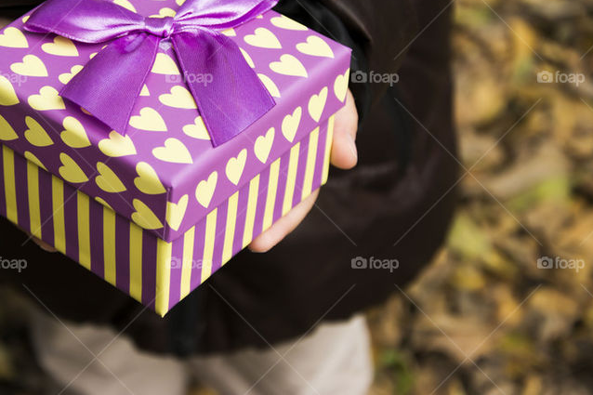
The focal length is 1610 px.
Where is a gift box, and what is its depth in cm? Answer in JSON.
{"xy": [151, 120], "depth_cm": 57.4}
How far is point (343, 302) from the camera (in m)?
0.772
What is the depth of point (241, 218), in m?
0.620
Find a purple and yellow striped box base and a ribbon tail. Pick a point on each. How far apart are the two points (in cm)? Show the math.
Purple and yellow striped box base: at (124, 236), depth ≈ 60.1 cm
Ribbon tail: at (220, 83), depth ≈ 58.1 cm
Difference in the image plane ≈ 6.7 cm
Depth difference = 60.1 − 58.1 = 2.0 cm
Straight-line distance = √(difference in the image plane² + depth difference²) = √(6.7² + 2.0²) = 7.0 cm
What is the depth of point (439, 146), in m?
0.780
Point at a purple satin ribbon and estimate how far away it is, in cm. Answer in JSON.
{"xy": [187, 39], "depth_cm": 60.3}
